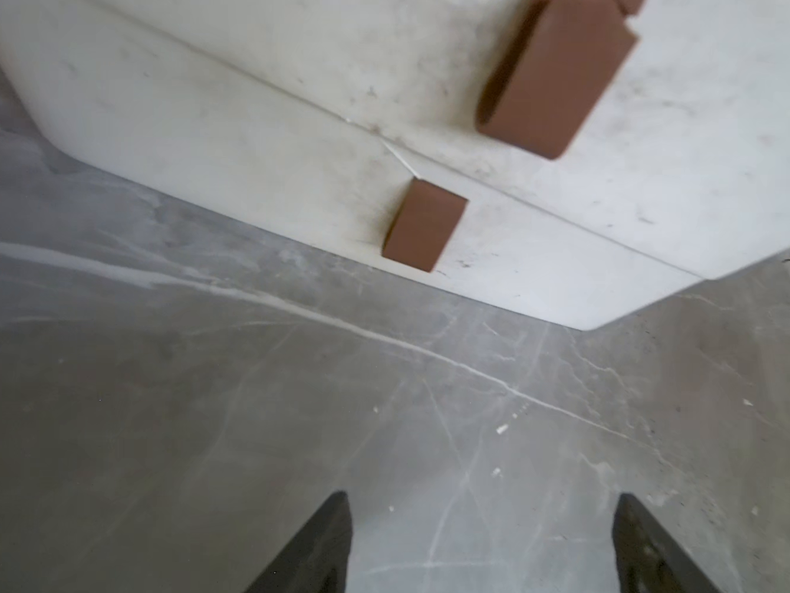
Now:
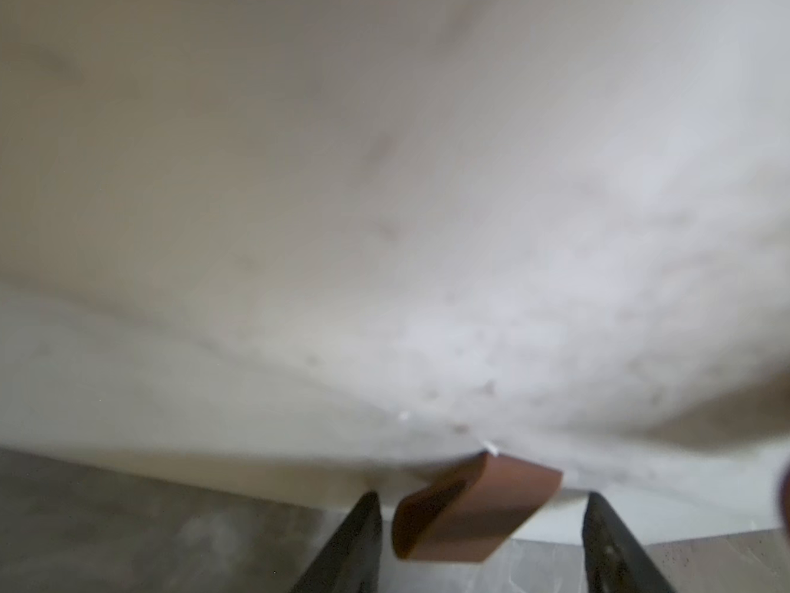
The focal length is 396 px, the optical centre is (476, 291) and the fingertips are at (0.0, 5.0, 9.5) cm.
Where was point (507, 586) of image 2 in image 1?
[482, 326]
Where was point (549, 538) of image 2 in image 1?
[516, 309]
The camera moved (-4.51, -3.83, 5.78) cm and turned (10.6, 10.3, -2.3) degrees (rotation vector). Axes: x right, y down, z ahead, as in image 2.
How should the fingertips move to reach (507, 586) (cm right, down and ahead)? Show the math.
In image 1: (482, 326)
Lens distortion: small, but non-square pixels can throw off triangulation
Depth by eye ≈ 13.0 cm
Right of the camera ≈ 1.0 cm
Down from the camera ≈ 9.1 cm
From the fingertips = (right, down, depth) - fingertips = (1.0, 9.1, 13.0) - (0.0, 5.0, 9.5) = (1.0, 4.1, 3.5) cm
Between the fingers? no
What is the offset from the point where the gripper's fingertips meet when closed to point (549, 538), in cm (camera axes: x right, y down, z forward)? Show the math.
In image 1: (516, 309)
Lens distortion: small, but non-square pixels can throw off triangulation
Depth by eye ≈ 14.3 cm
Right of the camera ≈ 2.6 cm
Down from the camera ≈ 8.3 cm
From the fingertips = (right, down, depth) - fingertips = (2.6, 8.3, 14.3) - (0.0, 5.0, 9.5) = (2.6, 3.3, 4.8) cm
Between the fingers? no
